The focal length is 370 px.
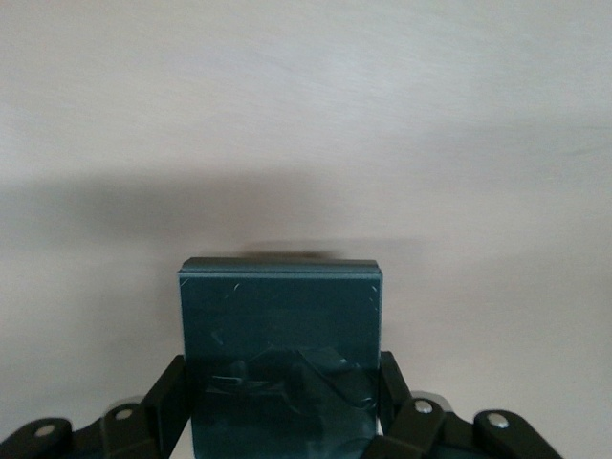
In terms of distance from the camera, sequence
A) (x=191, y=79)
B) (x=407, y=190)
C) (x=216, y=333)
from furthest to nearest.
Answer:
(x=407, y=190) → (x=191, y=79) → (x=216, y=333)

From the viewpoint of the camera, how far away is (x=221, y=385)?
0.424ft

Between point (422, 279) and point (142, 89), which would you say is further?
point (422, 279)

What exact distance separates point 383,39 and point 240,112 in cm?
6.6

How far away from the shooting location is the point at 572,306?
0.626 ft

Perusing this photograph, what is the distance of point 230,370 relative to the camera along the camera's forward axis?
0.420 feet

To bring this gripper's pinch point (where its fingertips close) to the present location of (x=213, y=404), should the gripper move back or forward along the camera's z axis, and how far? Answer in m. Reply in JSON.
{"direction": "back", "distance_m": 0.033}

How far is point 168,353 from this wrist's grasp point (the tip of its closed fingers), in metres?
0.055

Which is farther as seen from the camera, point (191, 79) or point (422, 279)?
point (422, 279)

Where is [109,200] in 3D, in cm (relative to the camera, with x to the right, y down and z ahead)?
(-8.3, -1.3, 15.3)

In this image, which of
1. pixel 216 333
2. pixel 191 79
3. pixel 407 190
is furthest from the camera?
pixel 407 190

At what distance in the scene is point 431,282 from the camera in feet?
0.586

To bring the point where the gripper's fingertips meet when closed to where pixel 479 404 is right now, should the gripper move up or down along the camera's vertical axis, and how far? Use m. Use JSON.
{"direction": "down", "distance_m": 0.034}

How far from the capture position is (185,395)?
0.139 meters

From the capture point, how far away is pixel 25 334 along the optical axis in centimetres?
16.2

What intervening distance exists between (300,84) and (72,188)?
0.338 feet

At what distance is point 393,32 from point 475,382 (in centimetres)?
17.7

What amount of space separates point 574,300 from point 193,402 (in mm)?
190

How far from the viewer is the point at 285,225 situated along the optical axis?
164mm

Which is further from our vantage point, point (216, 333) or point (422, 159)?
point (422, 159)

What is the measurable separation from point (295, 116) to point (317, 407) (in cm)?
11.3

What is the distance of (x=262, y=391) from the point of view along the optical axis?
0.129m

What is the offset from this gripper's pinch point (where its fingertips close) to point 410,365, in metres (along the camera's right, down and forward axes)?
(0.063, 0.009, 0.024)

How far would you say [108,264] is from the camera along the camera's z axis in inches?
6.28

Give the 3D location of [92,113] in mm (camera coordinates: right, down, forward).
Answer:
(-85, -47, 145)

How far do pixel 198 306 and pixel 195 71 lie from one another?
0.092m

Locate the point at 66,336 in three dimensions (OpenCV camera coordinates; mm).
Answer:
(-109, 47, 165)
